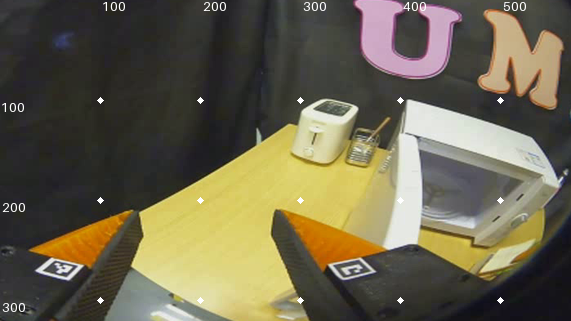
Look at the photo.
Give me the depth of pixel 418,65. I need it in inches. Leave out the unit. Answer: 25.5
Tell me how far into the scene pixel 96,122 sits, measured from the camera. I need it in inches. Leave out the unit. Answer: 18.0
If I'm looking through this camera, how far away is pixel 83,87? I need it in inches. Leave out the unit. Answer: 15.5
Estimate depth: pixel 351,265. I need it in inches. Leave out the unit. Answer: 3.5
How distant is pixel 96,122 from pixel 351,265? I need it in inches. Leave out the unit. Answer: 23.0
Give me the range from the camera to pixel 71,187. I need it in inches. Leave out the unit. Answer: 18.0
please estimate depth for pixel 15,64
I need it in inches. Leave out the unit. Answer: 9.7
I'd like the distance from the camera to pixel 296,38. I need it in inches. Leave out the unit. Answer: 30.1
